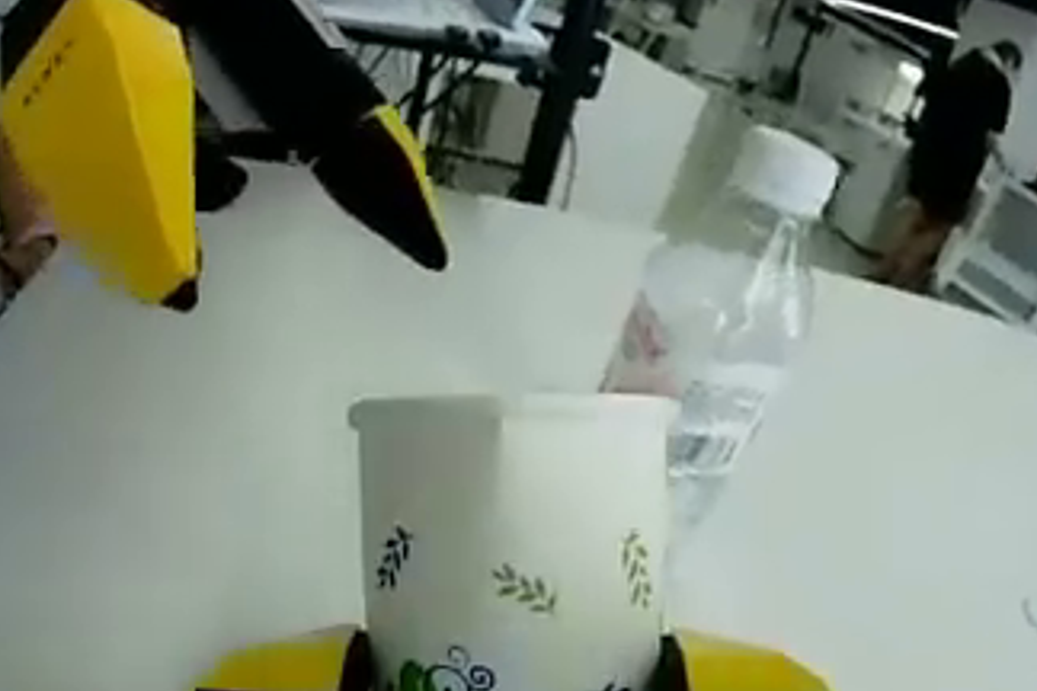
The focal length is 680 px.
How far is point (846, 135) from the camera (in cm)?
392.6
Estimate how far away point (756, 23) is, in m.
4.585
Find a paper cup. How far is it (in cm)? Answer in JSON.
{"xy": [516, 513], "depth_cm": 9.3}
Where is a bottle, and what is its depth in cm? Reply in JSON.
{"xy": [715, 331], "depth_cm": 20.4}
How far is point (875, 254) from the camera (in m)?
3.583
